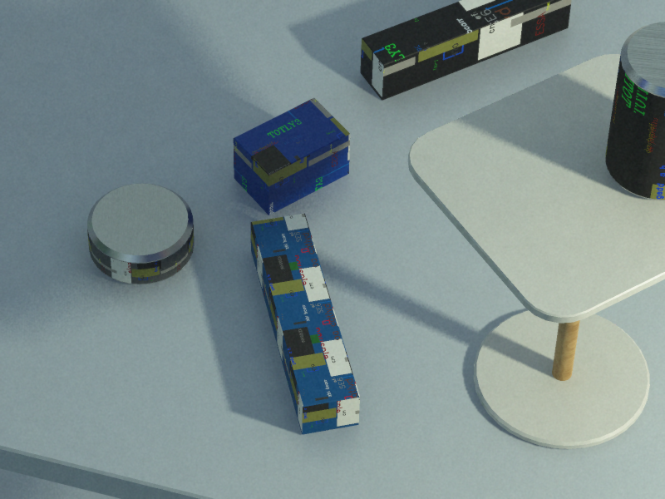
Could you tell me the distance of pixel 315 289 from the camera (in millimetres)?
1936

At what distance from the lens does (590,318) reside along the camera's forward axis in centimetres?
195.8

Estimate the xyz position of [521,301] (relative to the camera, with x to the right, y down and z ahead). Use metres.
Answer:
(0.129, 0.035, 1.684)

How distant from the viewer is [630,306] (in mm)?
1977

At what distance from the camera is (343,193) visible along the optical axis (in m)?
2.051

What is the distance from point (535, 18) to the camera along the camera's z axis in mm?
2150

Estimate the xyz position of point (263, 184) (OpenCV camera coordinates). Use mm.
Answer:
(-56, -53, 2012)

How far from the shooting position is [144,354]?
1.936 metres

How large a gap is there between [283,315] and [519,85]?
0.355 m

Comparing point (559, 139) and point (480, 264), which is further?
point (480, 264)

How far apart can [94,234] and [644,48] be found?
0.510 meters

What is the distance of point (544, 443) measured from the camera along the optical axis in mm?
1880

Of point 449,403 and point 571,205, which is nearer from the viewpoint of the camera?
point 571,205

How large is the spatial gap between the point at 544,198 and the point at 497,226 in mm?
43

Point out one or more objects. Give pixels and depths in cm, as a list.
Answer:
- box [291, 155]: 201.0 cm

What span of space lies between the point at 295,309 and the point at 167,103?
0.282 metres

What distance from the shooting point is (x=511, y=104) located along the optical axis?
1.799 metres

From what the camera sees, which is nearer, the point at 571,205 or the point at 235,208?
the point at 571,205
